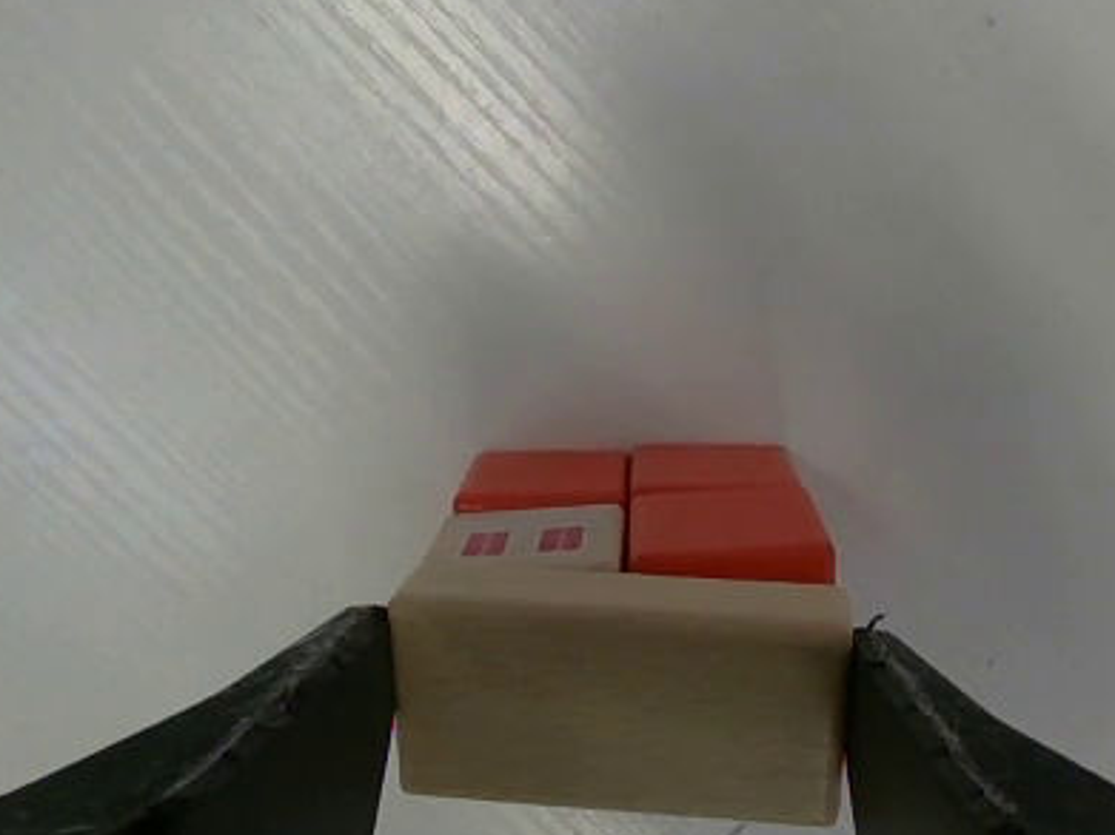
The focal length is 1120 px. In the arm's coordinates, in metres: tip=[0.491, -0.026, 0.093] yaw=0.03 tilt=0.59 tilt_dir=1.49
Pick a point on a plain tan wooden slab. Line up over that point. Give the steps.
Plain tan wooden slab: pixel (620, 696)
Where the gripper would land: (619, 645)
Gap right in the image ≈ 0.000 m
Gap up in the image ≈ -0.005 m
Image right, in the arm's axes = (cos(yaw), sin(yaw)) = (cos(0.03), sin(0.03)) = (1.000, 0.030)
Image up, in the arm's axes = (-sin(yaw), cos(yaw)) = (-0.030, 1.000)
Move = gap right × image right + gap up × image up = 0.000 × (1.000, 0.030) + (-0.005) × (-0.030, 1.000) = (0.000, -0.005) m
Target = tip + move = (0.491, -0.026) + (0.000, -0.005) = (0.491, -0.031) m
Length of the move = √(0.000² + (-0.005)²) = 0.005 m
Lined up before moving (within 0.02 m)? 0.005 < 0.02, so yes
